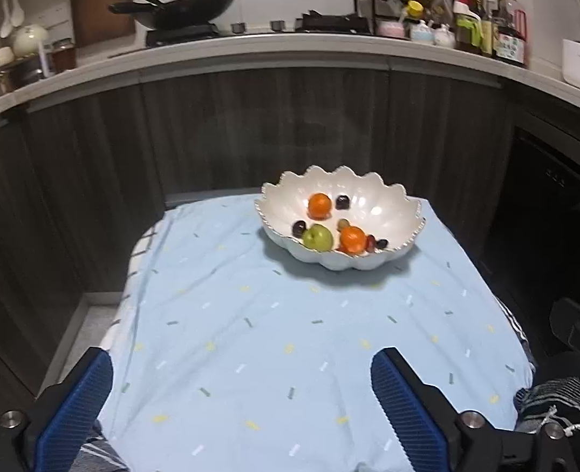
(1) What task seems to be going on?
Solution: handling fruit in a bowl
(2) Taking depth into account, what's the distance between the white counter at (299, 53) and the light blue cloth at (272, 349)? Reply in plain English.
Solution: Approximately 62 centimeters.
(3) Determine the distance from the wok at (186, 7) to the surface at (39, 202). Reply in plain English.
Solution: Around 69 centimeters.
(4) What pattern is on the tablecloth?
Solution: small scattered dashes
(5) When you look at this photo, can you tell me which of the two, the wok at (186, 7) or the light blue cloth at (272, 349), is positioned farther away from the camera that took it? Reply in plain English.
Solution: The wok sits farther back.
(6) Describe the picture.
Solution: A gripper faces a table covered with a light blue cloth, where a white scalloped bowl holds assorted fruit, with a kitchen counter behind it.
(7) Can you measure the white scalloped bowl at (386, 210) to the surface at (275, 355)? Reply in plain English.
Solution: ~36 centimeters
